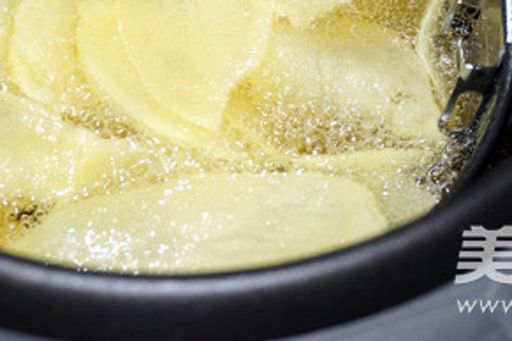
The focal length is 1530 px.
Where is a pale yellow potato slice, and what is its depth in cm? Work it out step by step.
Location: (208, 225)
Opposite edges: (7, 246), (380, 211)
Size in pixels = sqrt((380 - 7)**2 + (246 - 211)**2) = 375 px
Physical size ~ 8.5 cm
Depth = focal length * physical size / size in pixels = 1530 * 8.5 / 375 = 34.7 cm
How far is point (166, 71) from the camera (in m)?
0.386
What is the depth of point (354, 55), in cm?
40.0
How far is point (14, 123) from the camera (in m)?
0.374
